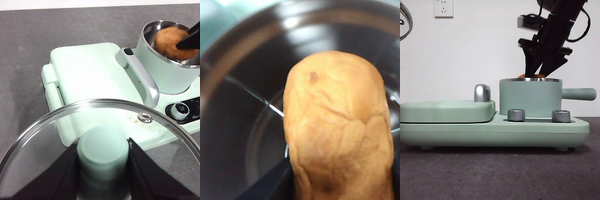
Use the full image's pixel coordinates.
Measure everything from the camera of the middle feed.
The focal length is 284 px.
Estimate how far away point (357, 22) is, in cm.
15.0
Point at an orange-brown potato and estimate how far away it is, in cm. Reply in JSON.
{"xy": [339, 147], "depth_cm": 10.4}
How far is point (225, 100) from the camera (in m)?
0.147
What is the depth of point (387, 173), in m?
0.110
